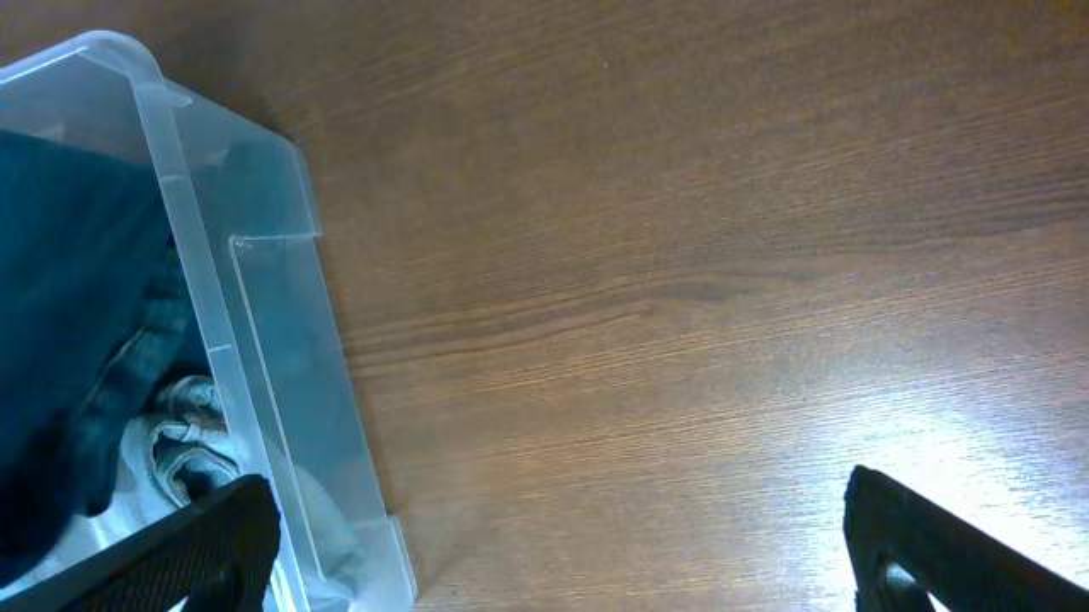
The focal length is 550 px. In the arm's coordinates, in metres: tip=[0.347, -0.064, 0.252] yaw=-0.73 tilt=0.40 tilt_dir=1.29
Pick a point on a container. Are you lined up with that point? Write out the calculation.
Container: at (89, 96)
Spot straight below the gripper: (617, 331)
Gap right in the picture: about -0.261 m
Gap up in the picture: about 0.126 m
Picture right, in the arm's axes = (cos(yaw), sin(yaw)) = (cos(-0.73), sin(-0.73)) = (0.745, -0.667)
Picture up, in the arm's axes = (-sin(yaw), cos(yaw)) = (0.667, 0.745)
Move = gap right * picture right + gap up * picture up = -0.261 * (0.745, -0.667) + 0.126 * (0.667, 0.745) = (-0.110, 0.268) m
Target = tip + move = (0.347, -0.064) + (-0.110, 0.268) = (0.237, 0.204) m
Distance to move = sqrt((-0.110)^2 + 0.268^2) = 0.290 m
Lined up (within 0.02 m)? 0.290 >= 0.02, so no
